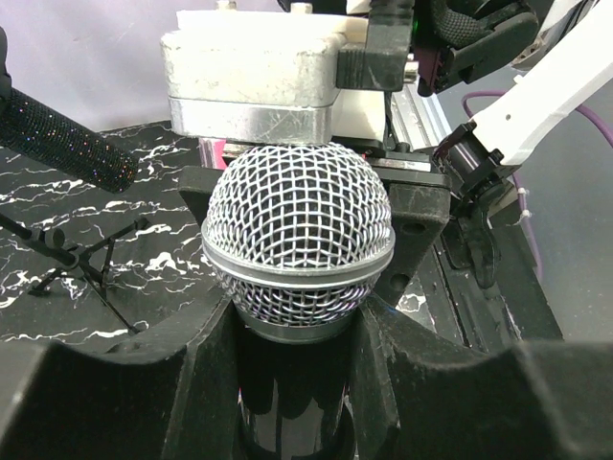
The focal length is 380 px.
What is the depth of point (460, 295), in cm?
49.9
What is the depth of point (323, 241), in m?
0.083
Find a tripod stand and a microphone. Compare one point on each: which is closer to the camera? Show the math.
Tripod stand: pixel (48, 243), depth ≈ 37.7 cm
Microphone: pixel (299, 232), depth ≈ 8.2 cm
Compare the depths: 8.2 < 37.7
Closer: microphone
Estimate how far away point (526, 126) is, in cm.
37.8
